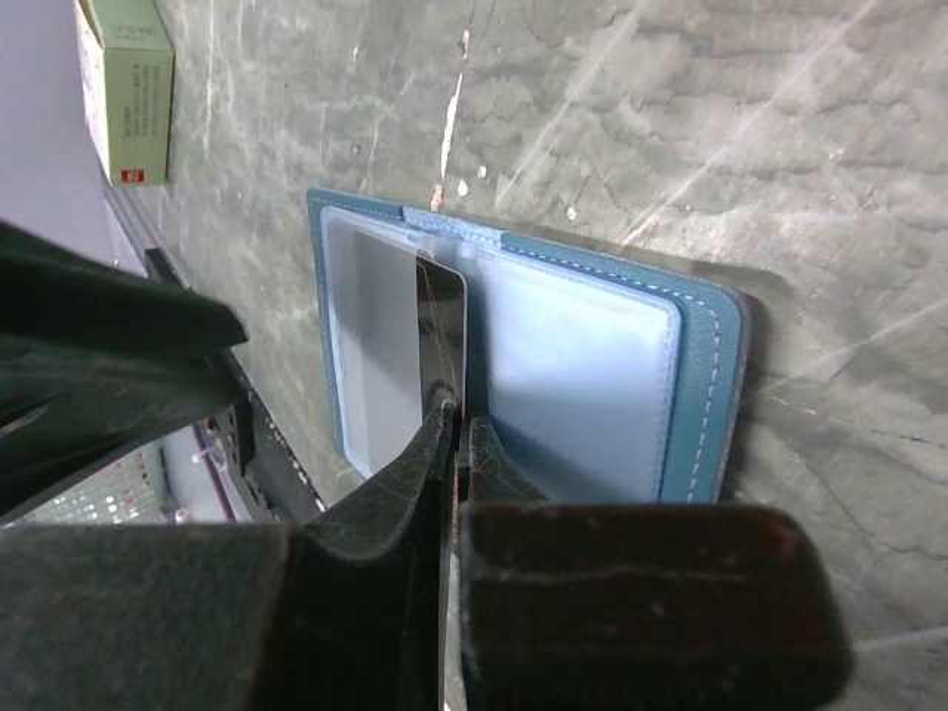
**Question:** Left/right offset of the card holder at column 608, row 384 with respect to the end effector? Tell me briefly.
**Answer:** About 2.7 cm right, I think.

